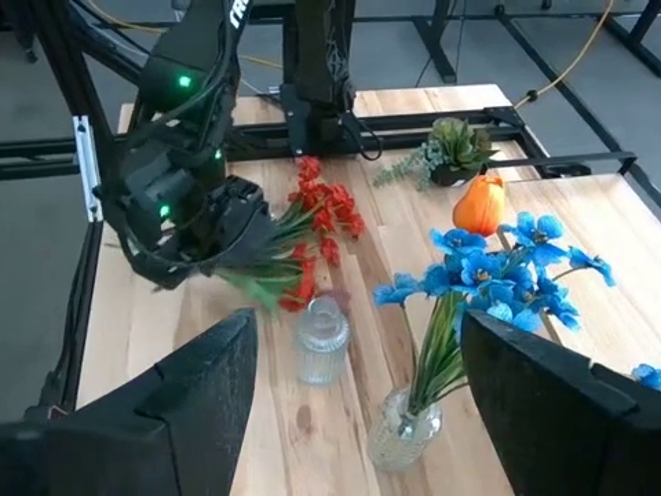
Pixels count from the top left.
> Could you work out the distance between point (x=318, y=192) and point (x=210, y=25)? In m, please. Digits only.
0.324
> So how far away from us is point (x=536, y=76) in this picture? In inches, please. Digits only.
104.8
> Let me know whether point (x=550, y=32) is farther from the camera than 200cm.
yep
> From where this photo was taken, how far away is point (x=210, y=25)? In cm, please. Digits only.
39.2
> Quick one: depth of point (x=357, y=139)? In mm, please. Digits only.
771
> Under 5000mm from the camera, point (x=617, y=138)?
yep
